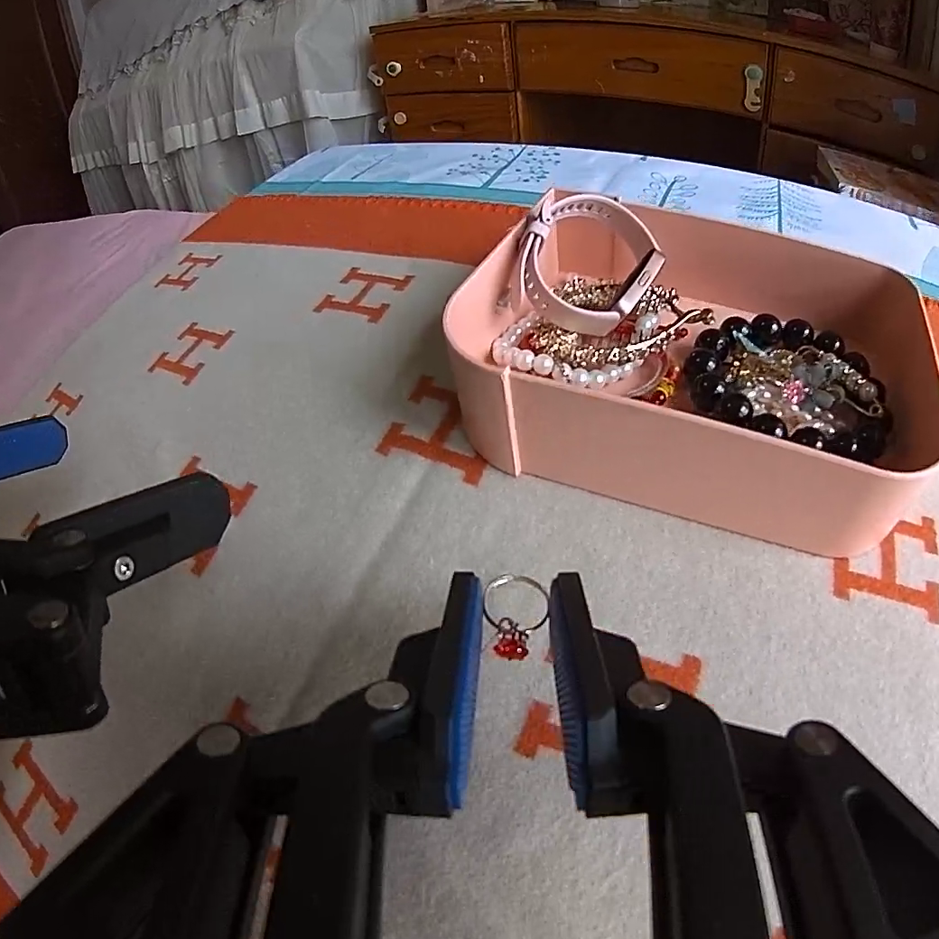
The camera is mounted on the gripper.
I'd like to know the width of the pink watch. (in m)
0.055 m

